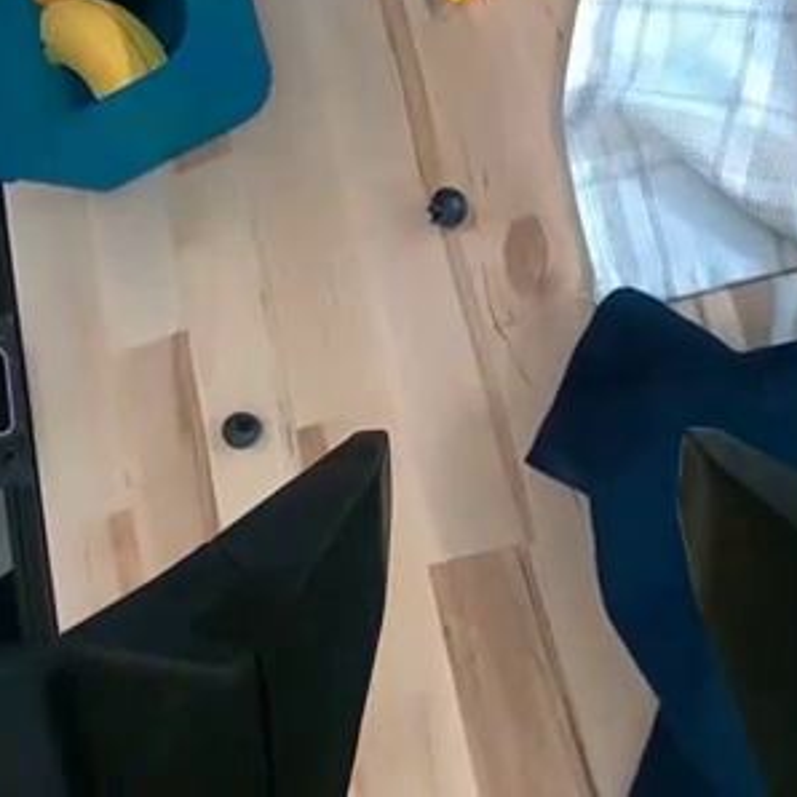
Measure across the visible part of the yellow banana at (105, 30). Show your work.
Real span ≈ 3.4 cm
Edge pixels: (75, 70), (122, 9)
Span in the image = √((122 - 75)² + (70 - 9)²) = 77 px
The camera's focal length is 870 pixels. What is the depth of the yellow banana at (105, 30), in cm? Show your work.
Depth = focal length · real span / span in the image = 870 · 3.4 / 77 = 38.4 cm
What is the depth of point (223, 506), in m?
0.360
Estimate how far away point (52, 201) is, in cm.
41.8
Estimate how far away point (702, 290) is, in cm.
29.8
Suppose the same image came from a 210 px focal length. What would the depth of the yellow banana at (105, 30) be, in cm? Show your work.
Depth = focal length · real span / span in the image = 210 · 3.4 / 77 = 9.3 cm
